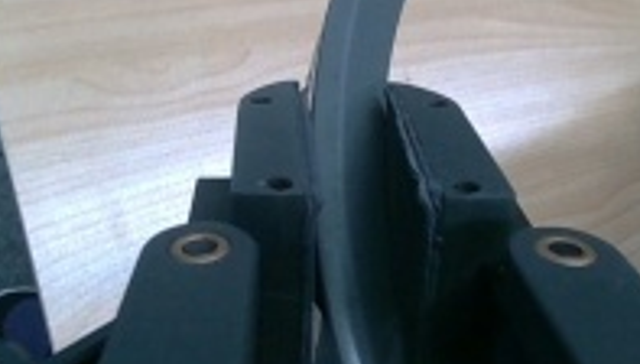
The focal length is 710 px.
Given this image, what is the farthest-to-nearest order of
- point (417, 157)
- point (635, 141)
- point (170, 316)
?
1. point (635, 141)
2. point (417, 157)
3. point (170, 316)

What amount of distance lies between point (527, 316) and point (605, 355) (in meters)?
0.011

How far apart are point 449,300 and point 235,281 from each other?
0.028 metres

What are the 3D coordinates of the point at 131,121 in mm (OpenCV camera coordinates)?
(-77, -24, 284)

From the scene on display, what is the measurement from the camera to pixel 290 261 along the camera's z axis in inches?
3.32

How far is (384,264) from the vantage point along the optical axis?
0.096 m

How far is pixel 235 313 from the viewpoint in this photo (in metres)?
0.066

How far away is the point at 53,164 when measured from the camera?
267 mm

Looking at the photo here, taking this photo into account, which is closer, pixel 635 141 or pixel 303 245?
pixel 303 245

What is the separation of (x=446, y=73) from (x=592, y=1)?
0.383ft

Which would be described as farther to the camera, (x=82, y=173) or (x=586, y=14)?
(x=586, y=14)

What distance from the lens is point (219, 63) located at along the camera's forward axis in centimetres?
30.6

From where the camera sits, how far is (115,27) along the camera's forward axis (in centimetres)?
29.6

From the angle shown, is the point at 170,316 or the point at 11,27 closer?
the point at 170,316

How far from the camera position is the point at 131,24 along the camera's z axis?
29.8 centimetres

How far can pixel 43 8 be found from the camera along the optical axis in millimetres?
288

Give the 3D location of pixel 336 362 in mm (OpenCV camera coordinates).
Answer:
(2, 23, 89)

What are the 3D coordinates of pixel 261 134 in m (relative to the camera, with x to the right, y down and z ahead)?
(-0.008, -0.006, 0.096)

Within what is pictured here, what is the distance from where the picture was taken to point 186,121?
0.957 feet

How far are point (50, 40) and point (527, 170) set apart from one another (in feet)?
0.737

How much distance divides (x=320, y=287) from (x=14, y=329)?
0.773 meters

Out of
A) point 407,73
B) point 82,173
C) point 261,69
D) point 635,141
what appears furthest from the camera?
point 635,141

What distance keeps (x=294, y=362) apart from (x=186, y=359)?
30 mm
